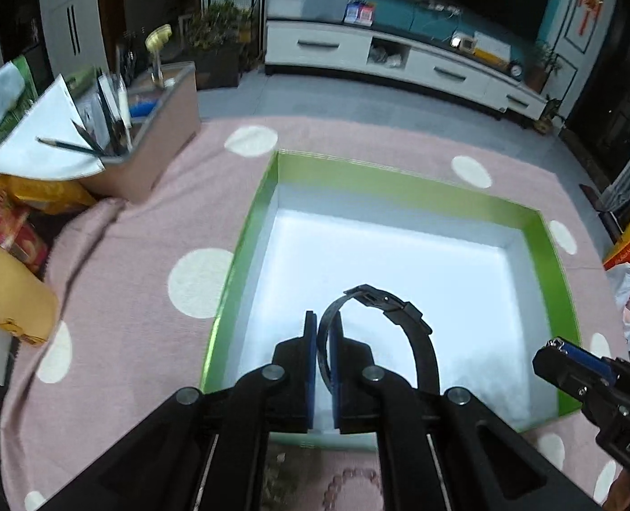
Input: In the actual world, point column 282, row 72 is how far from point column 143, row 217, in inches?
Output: 62.6
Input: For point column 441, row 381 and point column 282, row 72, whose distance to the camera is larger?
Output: point column 282, row 72
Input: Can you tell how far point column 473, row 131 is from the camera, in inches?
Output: 53.6
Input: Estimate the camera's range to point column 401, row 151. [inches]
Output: 14.0
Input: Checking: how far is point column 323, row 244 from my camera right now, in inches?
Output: 10.1
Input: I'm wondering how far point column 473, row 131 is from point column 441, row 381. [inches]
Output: 66.3
